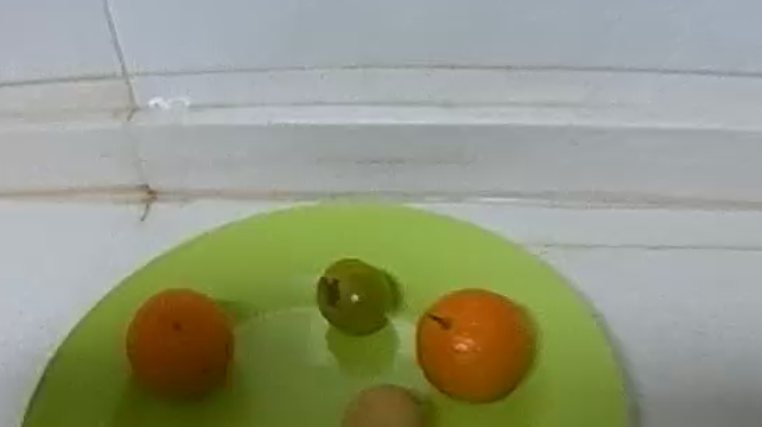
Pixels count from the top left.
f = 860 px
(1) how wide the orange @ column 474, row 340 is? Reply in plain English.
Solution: 1.6 inches
